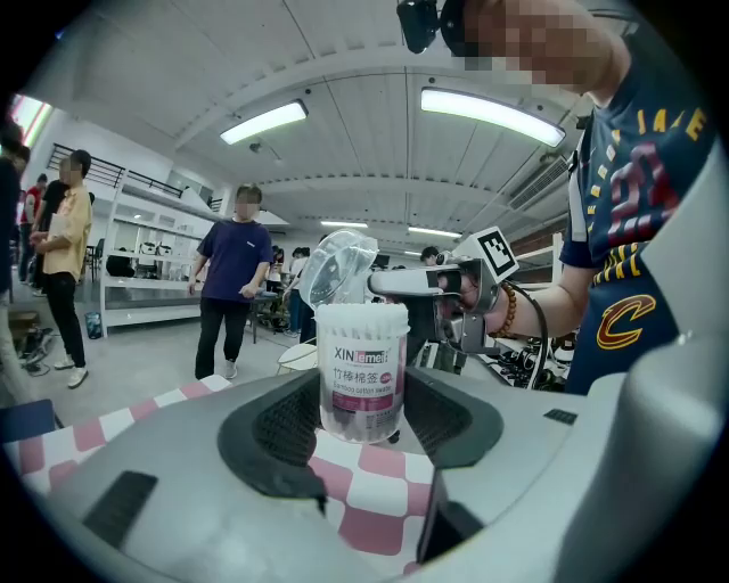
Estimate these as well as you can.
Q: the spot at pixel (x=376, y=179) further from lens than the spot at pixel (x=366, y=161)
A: yes
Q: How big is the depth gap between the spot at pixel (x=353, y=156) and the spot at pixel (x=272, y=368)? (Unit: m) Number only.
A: 0.45
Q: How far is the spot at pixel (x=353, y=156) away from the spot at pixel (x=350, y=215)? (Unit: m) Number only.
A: 2.38
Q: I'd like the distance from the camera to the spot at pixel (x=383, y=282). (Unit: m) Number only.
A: 0.18
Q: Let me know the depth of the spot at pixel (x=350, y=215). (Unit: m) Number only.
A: 4.50
